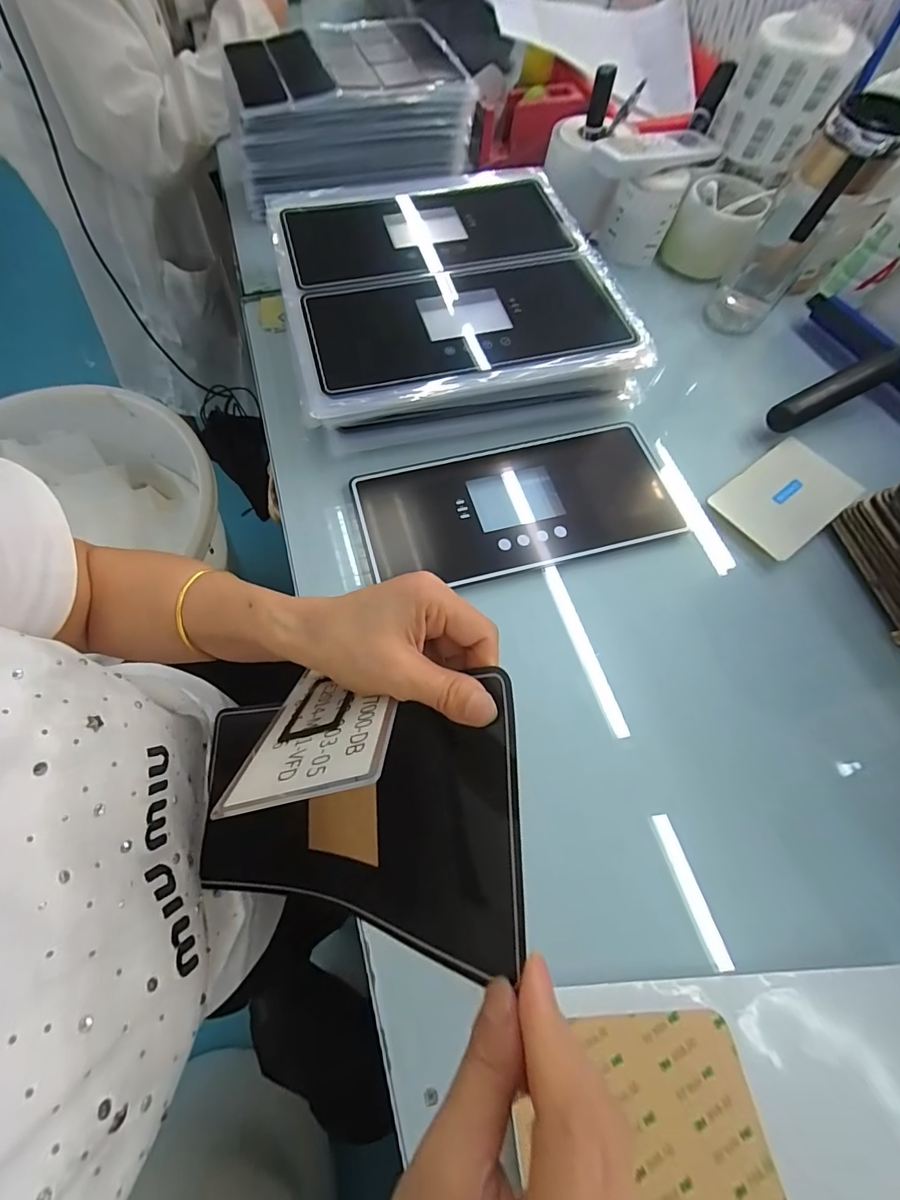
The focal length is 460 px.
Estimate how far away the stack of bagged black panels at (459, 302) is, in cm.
47.5
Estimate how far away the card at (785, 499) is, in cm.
42.5
